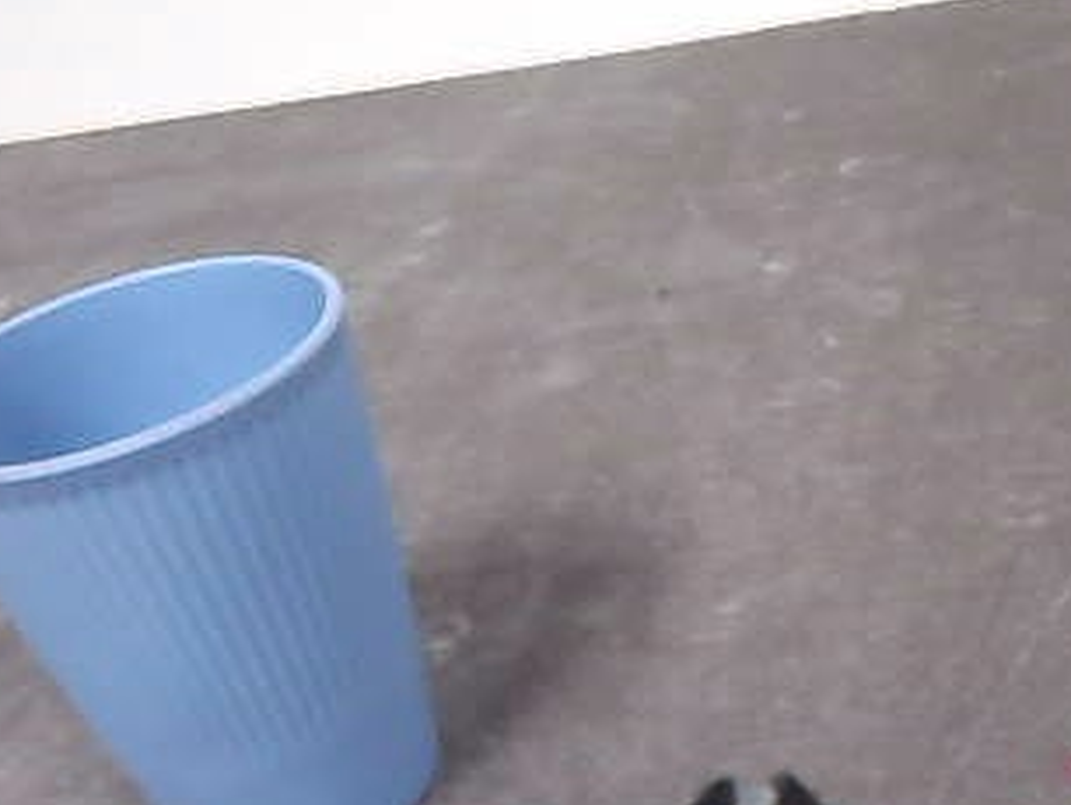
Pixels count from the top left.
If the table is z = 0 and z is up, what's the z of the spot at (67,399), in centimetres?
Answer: Its height is 8.8 centimetres.
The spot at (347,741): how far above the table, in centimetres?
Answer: It's 2.8 centimetres up.
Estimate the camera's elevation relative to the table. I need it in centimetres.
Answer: It's 21.1 centimetres up.
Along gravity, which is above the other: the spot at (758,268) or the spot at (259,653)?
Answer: The spot at (259,653) is higher.
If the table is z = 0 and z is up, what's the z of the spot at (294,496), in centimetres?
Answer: It's 8.2 centimetres up.
